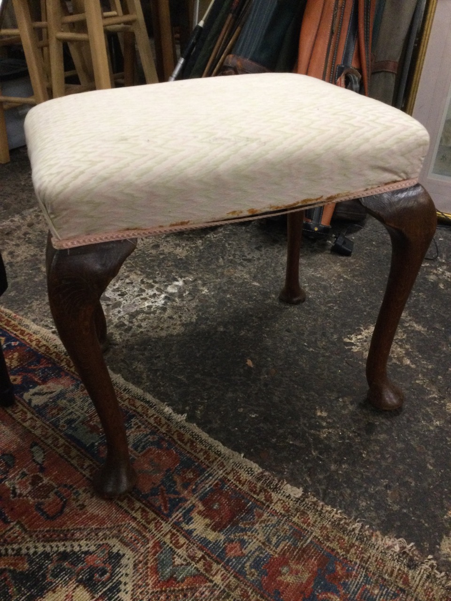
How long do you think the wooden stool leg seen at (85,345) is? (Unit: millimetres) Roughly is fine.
around 308 mm
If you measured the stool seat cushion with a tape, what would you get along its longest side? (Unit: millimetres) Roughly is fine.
around 494 mm
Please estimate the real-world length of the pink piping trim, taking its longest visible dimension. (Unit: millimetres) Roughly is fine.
around 447 mm
